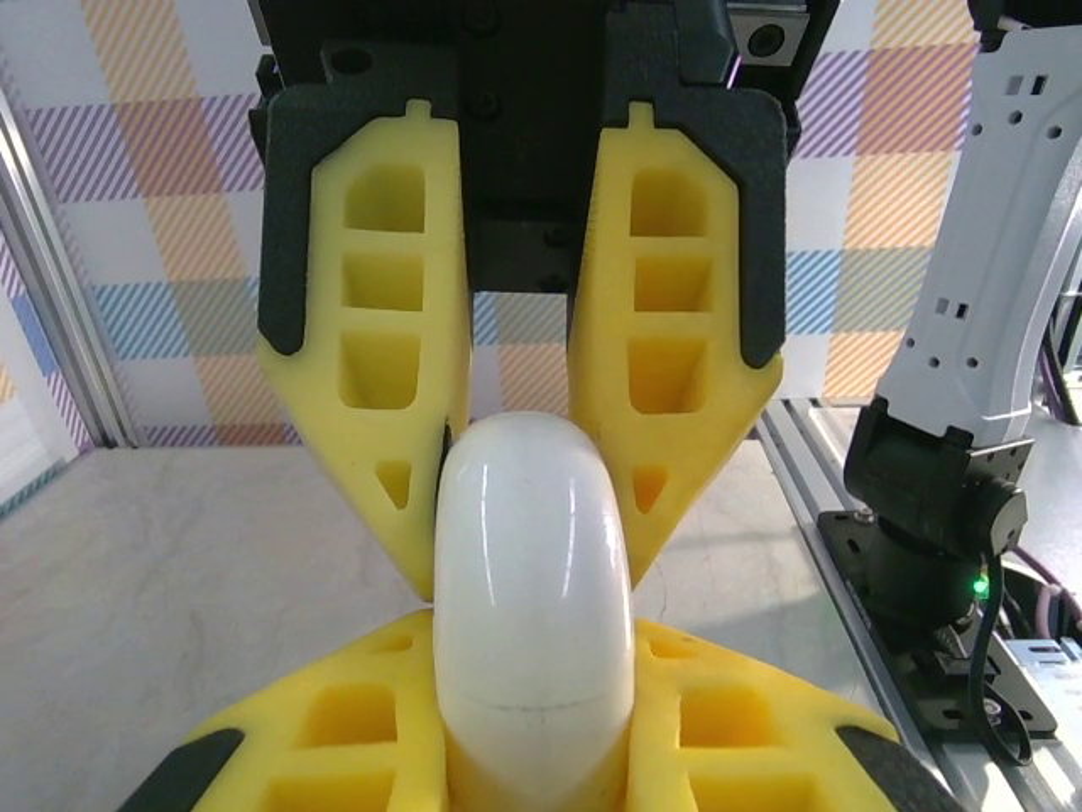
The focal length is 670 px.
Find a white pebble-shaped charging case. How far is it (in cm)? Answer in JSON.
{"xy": [533, 542], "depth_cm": 6.2}
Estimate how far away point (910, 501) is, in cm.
37.1
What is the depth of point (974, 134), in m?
0.323
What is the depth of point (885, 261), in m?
0.658
